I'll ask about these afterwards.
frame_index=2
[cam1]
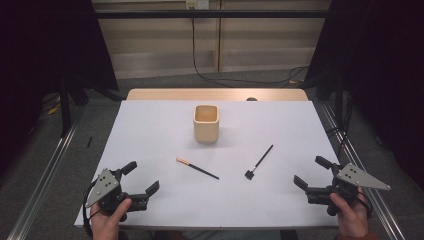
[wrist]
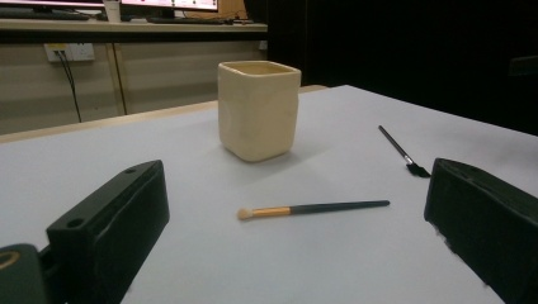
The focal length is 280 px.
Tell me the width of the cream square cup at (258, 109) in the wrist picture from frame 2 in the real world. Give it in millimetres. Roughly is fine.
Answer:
Roughly 98 mm.
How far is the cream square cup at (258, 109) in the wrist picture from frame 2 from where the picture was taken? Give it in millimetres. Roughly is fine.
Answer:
Roughly 304 mm.
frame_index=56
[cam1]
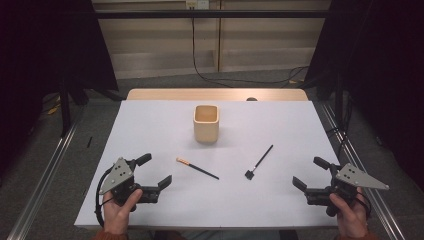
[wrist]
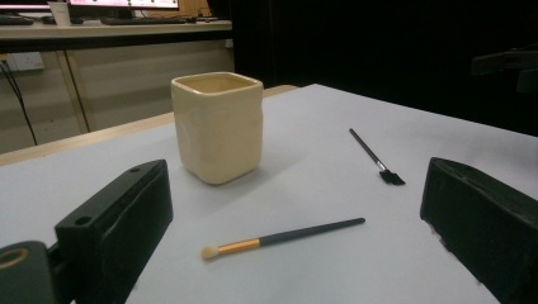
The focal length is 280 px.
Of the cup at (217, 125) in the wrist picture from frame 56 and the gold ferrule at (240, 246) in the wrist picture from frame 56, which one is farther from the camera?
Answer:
The cup.
